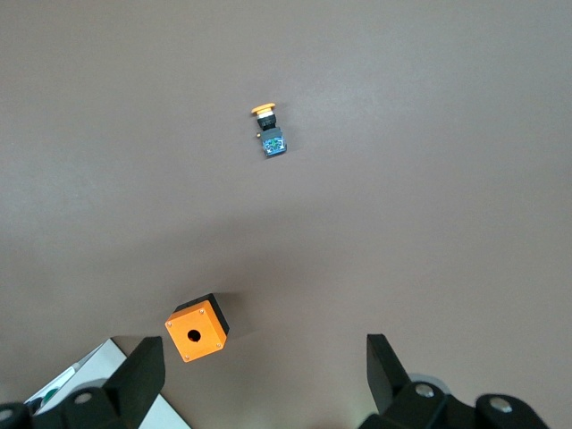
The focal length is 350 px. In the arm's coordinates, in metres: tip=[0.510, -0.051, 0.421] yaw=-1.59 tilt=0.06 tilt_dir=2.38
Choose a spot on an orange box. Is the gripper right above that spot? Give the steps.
Orange box: pixel (197, 326)
Where the gripper would land: (289, 210)
Error right in the picture ≈ -0.147 m
Error up in the picture ≈ -0.178 m
Picture right, in the arm's axes = (cos(yaw), sin(yaw)) = (cos(-1.59), sin(-1.59)) = (-0.019, -1.000)
Picture up, in the arm's axes = (-sin(yaw), cos(yaw)) = (1.000, -0.019)
Move = error right * picture right + error up * picture up = -0.147 * (-0.019, -1.000) + (-0.178) * (1.000, -0.019) = (-0.175, 0.150) m
Goal = tip + move = (0.510, -0.051) + (-0.175, 0.150) = (0.335, 0.099) m
Length of the move = sqrt((-0.175)^2 + 0.150^2) = 0.230 m
Lined up (within 0.02 m)? 0.230 >= 0.02, so no
